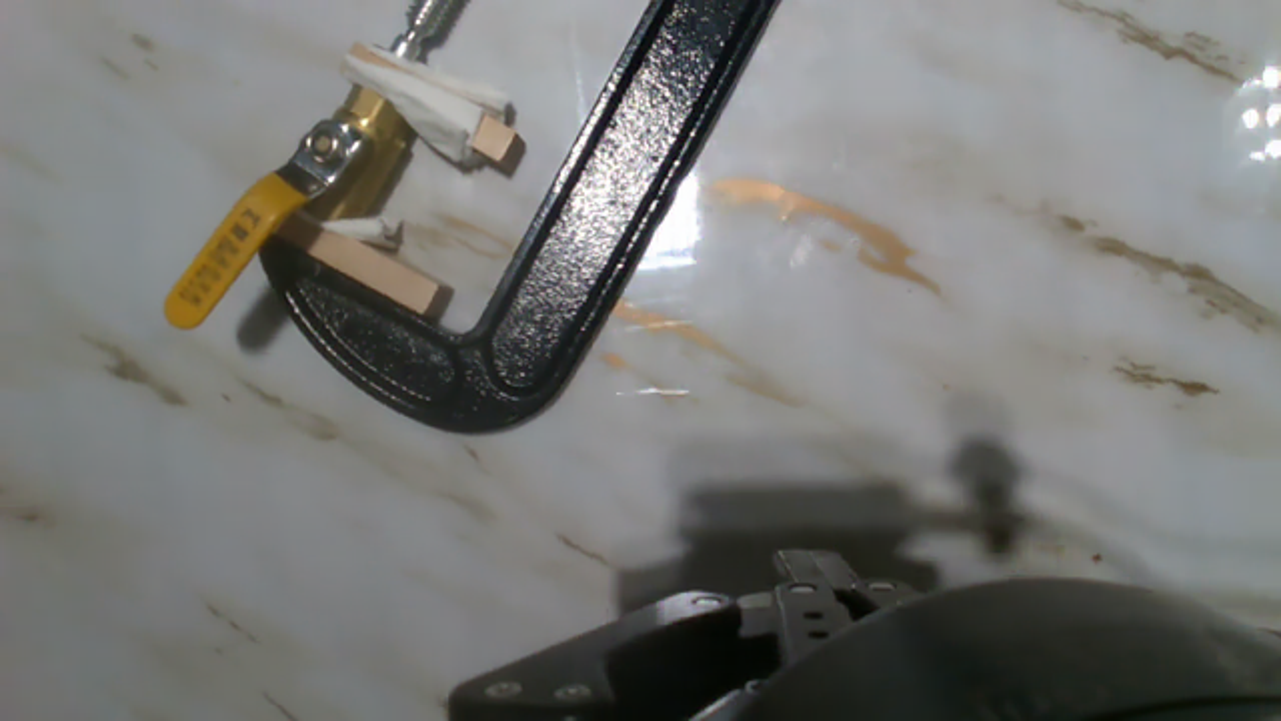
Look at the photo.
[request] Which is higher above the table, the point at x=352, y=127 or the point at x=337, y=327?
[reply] the point at x=352, y=127
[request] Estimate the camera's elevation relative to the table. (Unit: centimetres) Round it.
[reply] 40 cm
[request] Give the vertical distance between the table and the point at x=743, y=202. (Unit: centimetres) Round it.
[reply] 0 cm
